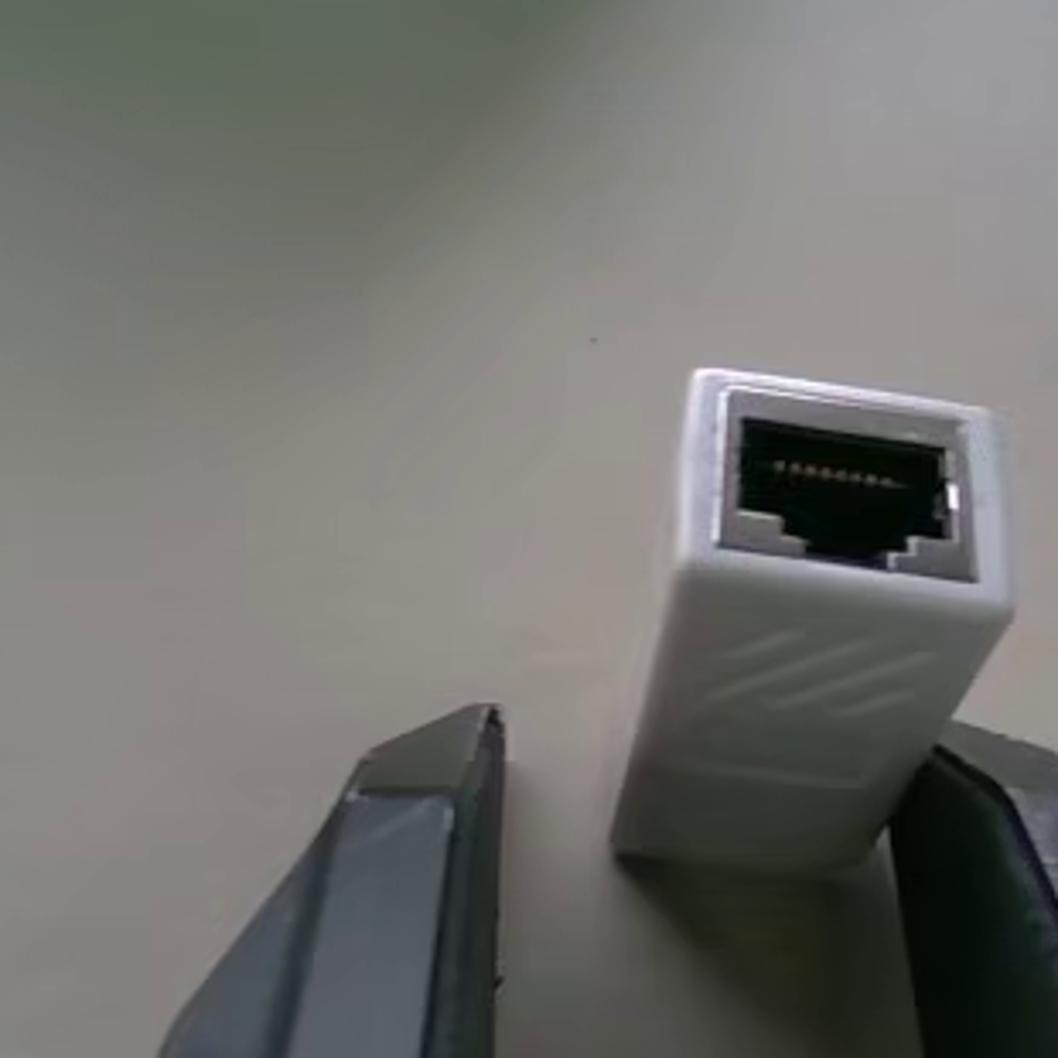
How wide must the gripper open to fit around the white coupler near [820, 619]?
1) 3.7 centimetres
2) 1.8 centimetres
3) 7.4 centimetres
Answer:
2
